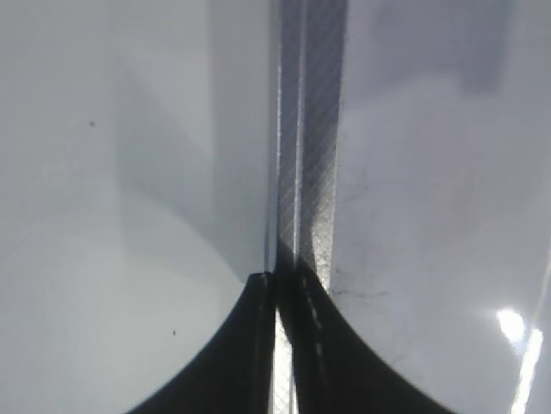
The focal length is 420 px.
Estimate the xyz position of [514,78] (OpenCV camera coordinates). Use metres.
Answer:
(0.061, -0.029, 0.110)

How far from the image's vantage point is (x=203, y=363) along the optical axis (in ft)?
0.245

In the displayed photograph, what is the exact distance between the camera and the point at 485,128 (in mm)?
113

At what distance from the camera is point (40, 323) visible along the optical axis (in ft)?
0.407

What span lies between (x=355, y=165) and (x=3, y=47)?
0.090m

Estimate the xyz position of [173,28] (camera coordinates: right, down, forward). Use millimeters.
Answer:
(-24, -39, 102)

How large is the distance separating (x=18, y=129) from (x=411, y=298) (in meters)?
0.117

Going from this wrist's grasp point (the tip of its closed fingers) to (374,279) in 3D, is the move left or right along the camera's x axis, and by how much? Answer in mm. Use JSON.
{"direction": "right", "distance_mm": 27}

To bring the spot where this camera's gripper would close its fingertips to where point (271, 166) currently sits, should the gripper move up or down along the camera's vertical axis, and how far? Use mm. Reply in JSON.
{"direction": "up", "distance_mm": 39}

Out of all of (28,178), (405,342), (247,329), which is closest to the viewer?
(247,329)

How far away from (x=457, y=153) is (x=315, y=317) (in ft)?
0.196

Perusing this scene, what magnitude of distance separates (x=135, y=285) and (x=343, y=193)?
0.214 ft

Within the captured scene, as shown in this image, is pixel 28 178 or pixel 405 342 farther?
pixel 405 342

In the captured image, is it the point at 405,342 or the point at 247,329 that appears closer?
the point at 247,329

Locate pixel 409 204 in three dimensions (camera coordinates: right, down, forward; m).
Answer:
(0.037, 0.003, 0.118)

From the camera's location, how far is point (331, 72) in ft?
0.345

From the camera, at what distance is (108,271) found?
121 millimetres

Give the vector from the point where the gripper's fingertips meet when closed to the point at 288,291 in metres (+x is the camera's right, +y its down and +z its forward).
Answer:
(0.002, -0.003, 0.001)

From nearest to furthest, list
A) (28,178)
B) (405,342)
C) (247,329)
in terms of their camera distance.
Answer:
(247,329), (28,178), (405,342)

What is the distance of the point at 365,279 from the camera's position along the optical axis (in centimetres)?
12.5

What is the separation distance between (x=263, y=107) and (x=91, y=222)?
0.056 m

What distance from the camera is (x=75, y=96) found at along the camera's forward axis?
0.105 m

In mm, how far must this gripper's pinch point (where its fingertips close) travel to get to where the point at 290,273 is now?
9

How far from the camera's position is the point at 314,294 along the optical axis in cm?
10.2

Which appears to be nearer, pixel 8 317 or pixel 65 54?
pixel 65 54

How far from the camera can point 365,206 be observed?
0.117m

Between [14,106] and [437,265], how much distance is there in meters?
0.121
